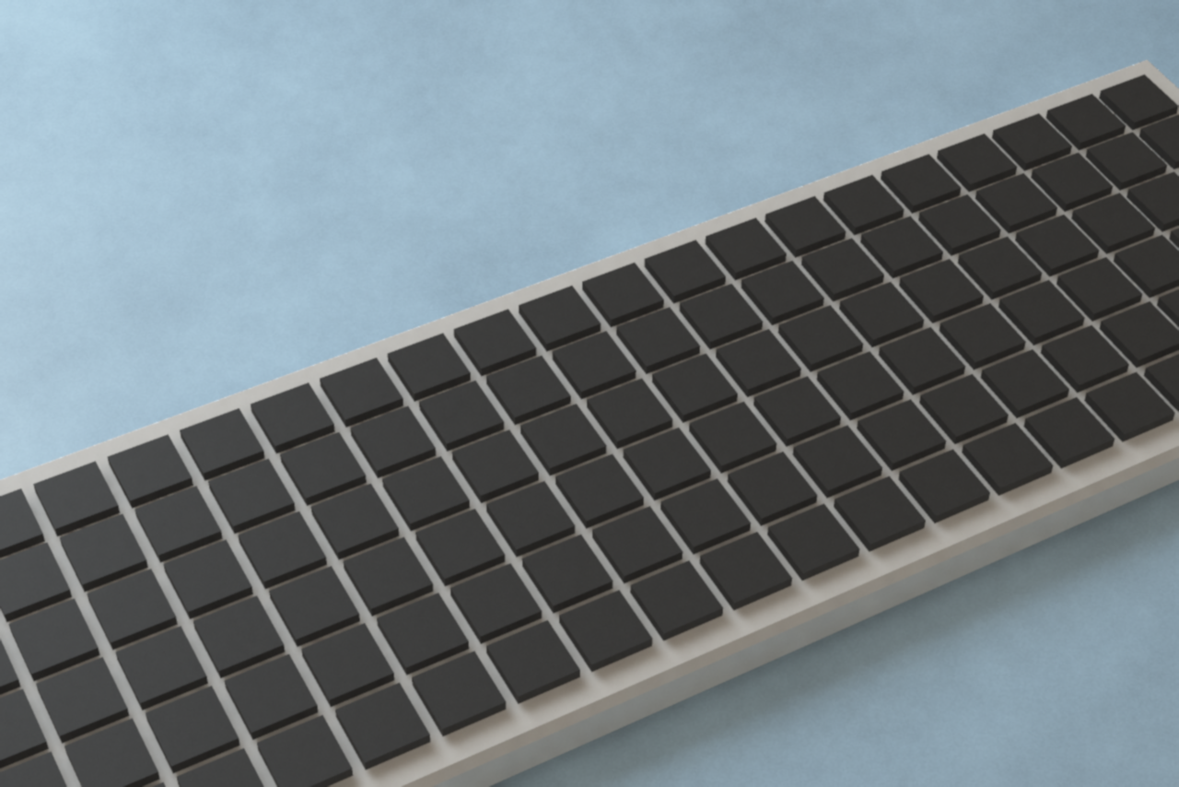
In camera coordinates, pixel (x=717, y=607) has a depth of 535 mm.
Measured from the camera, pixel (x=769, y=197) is 657 mm away.
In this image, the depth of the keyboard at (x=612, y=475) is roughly 563 mm.
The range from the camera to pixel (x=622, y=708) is 525 mm.
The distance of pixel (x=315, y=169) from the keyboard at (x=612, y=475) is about 156 mm.
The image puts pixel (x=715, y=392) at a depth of 582 mm.
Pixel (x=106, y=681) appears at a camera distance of 519 mm.
